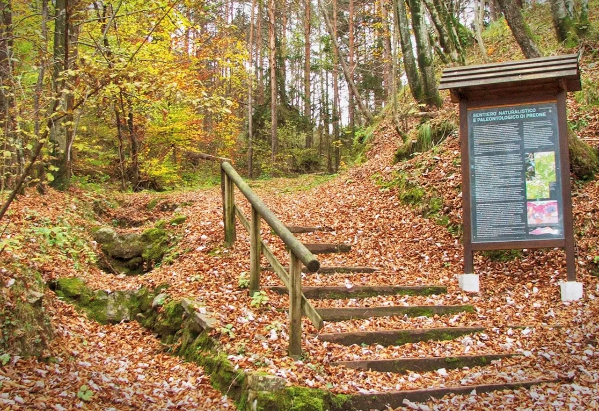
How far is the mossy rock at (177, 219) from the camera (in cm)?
860.2
